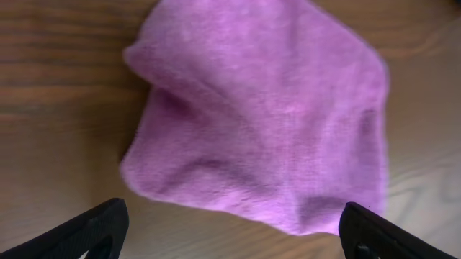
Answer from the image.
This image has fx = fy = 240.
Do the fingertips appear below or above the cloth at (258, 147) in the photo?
Below

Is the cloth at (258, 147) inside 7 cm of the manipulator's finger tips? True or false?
False

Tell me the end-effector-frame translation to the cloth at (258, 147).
2.4 cm to the right; 3.8 cm down; 11.7 cm forward

